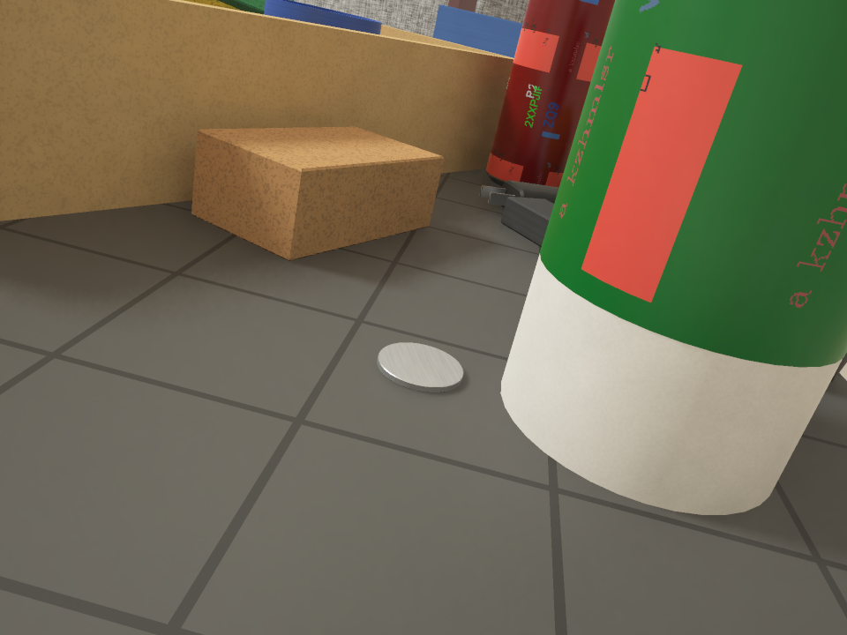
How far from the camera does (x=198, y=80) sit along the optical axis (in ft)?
0.851

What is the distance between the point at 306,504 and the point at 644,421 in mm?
74

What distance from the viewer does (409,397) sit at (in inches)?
6.84

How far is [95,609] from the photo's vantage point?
100 millimetres

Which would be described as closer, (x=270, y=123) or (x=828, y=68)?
(x=828, y=68)

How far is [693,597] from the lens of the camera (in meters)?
0.129

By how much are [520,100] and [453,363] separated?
10.63 inches

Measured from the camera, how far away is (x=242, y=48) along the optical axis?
27.0cm

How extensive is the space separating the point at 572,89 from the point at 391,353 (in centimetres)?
27.8

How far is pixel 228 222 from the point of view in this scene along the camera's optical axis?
252 mm

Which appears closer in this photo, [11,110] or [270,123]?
[11,110]

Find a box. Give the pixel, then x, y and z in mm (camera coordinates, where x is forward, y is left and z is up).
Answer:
(311, 186), at (234, 39, 46)

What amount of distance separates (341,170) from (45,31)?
0.101 m

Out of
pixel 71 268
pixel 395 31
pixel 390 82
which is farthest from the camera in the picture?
pixel 395 31

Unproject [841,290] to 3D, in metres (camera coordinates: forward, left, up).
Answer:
(0.133, -0.083, 0.005)

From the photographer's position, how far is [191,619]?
0.102 metres

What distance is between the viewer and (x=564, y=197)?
16.0cm

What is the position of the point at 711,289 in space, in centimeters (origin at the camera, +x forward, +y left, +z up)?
(13.3, -5.7, 0.6)
